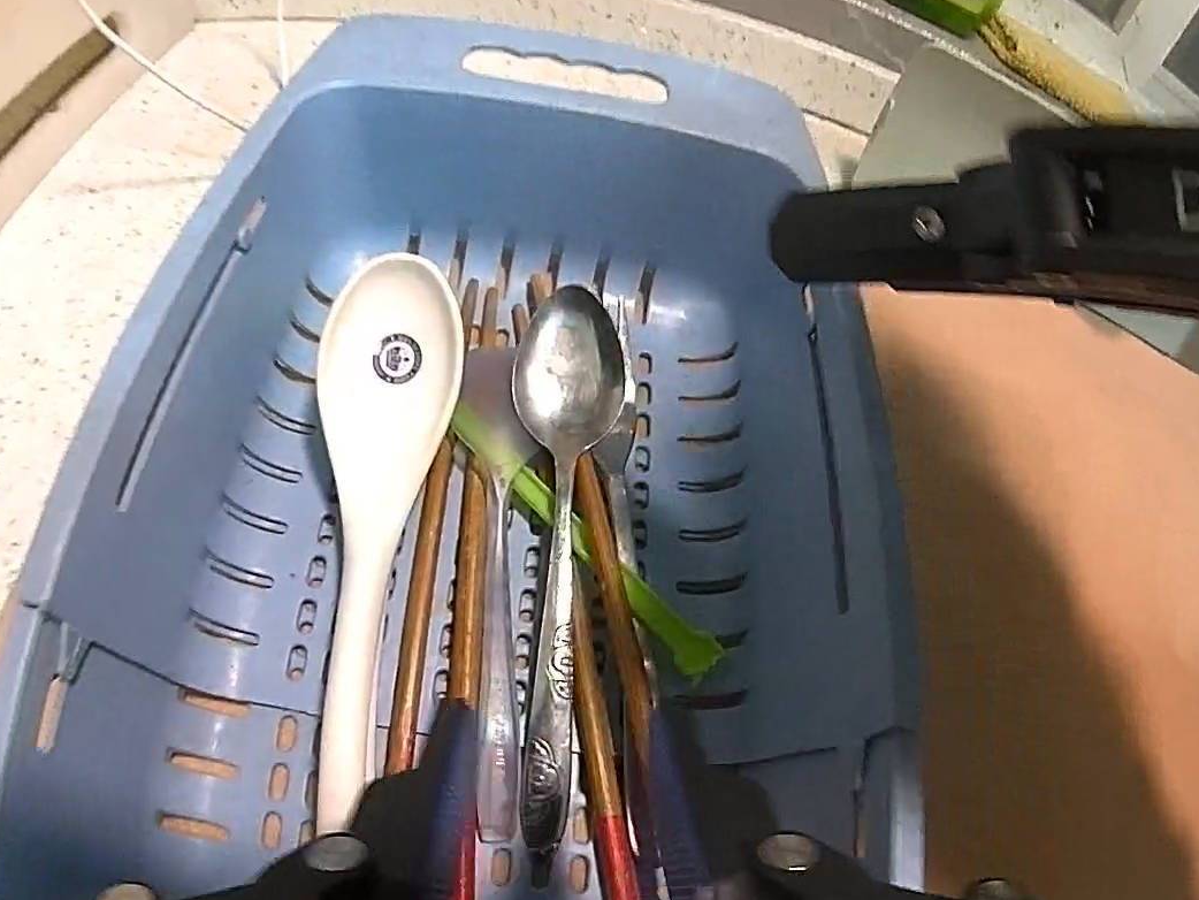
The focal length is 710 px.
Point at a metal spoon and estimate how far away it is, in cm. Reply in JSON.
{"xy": [572, 371], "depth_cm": 20.5}
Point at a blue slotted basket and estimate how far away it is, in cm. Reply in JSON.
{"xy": [150, 739], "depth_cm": 15.2}
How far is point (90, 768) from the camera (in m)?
0.124
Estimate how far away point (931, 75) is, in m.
0.260
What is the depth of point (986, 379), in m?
0.252
